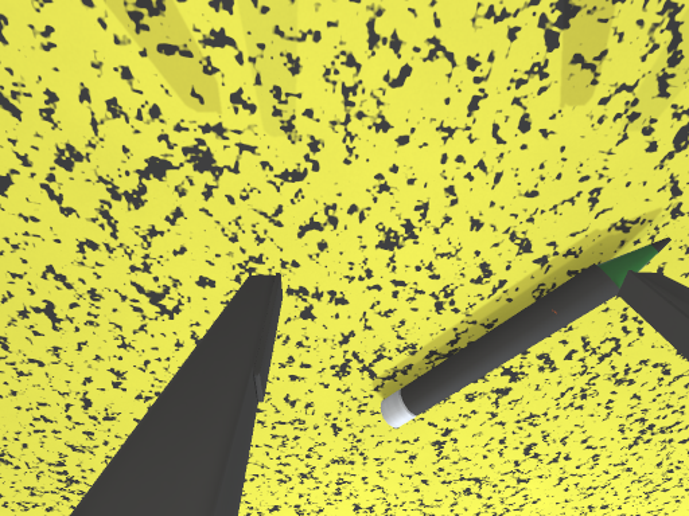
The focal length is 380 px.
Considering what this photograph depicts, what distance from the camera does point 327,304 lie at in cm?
13.6

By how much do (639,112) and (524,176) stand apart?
3.3 centimetres

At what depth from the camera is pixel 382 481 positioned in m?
0.20

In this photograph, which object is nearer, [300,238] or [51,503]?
[300,238]

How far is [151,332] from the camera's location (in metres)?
0.14

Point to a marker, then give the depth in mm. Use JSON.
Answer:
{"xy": [517, 335], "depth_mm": 133}

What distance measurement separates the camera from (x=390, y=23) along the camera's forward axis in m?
0.09

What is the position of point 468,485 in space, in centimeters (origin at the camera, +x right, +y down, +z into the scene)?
(6.6, 12.1, 20.4)

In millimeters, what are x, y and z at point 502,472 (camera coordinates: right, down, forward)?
(82, 111, 199)

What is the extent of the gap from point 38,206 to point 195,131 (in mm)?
54

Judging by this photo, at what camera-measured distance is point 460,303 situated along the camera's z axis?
138 mm

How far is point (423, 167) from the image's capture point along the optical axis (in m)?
0.11

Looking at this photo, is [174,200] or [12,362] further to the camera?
[12,362]

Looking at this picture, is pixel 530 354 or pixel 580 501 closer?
pixel 530 354

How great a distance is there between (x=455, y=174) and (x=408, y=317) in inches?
2.17

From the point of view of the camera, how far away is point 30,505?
0.645ft

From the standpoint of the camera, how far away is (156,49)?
0.09m

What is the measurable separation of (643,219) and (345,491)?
0.18 m
